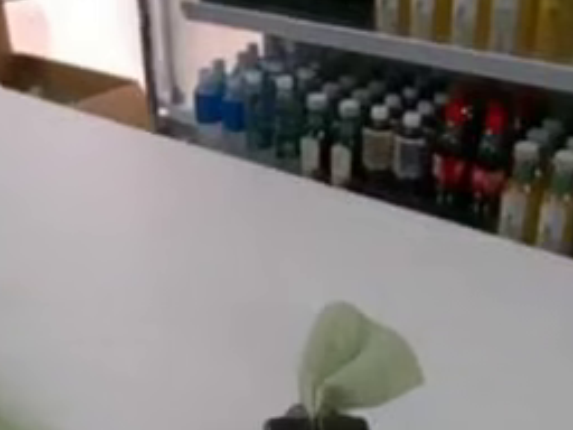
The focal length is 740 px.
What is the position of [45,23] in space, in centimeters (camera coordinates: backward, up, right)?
(-287.1, 71.8, -91.0)

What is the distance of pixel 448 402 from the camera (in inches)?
16.11

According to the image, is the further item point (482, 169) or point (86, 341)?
point (482, 169)

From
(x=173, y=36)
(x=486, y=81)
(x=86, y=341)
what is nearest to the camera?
(x=86, y=341)

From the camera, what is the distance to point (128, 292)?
511mm

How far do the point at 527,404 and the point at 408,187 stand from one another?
1.04 m

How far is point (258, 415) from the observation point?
15.91 inches

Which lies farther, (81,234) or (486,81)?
(486,81)

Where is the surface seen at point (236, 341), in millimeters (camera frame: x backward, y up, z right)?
(-461, -79, -32)

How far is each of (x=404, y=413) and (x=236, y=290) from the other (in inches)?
6.21

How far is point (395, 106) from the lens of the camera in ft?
4.75

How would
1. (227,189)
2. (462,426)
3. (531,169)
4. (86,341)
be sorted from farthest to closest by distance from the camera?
(531,169) → (227,189) → (86,341) → (462,426)

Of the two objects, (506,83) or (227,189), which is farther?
(506,83)

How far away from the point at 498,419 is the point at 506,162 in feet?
3.18

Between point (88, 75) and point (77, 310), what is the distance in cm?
235.2

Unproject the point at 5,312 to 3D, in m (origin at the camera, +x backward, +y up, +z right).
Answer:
(-0.493, -0.065, -0.187)

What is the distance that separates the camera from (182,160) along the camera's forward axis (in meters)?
0.70

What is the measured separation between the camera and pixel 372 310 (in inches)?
19.14

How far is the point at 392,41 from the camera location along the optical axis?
1.32 meters

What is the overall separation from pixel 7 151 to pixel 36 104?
125 millimetres

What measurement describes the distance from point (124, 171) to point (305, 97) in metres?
0.89

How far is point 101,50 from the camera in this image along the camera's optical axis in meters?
2.74

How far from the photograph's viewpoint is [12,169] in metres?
0.69
